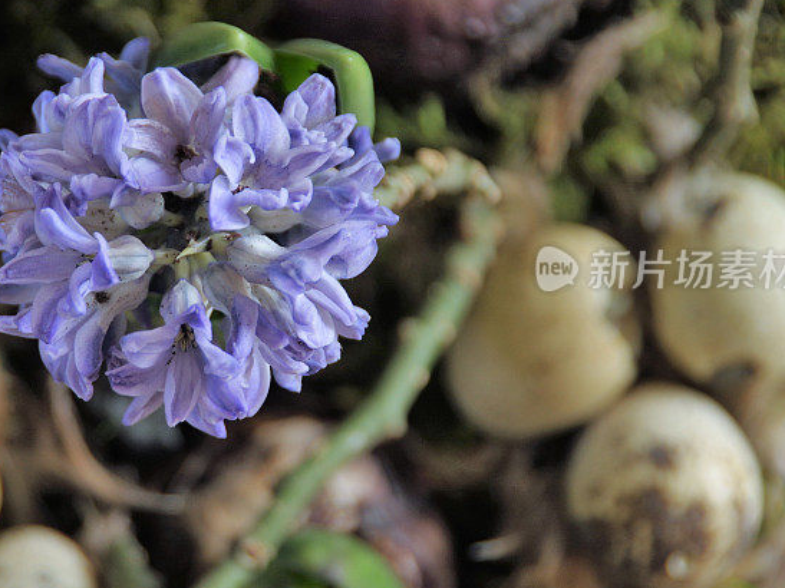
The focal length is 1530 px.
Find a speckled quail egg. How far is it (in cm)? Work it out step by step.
Pixel: (741, 261)
Edge pixels: (738, 175), (741, 376)
Size in the image = √((741 − 738)² + (376 − 175)²) = 201 px
True size ≈ 3.2 cm
Depth = focal length × true size ÷ size in the image = 1530 × 3.2 ÷ 201 = 24.4 cm
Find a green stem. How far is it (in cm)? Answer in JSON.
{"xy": [343, 442], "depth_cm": 22.7}
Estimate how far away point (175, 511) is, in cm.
24.6
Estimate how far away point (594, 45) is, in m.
0.246
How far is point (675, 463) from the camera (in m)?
0.245
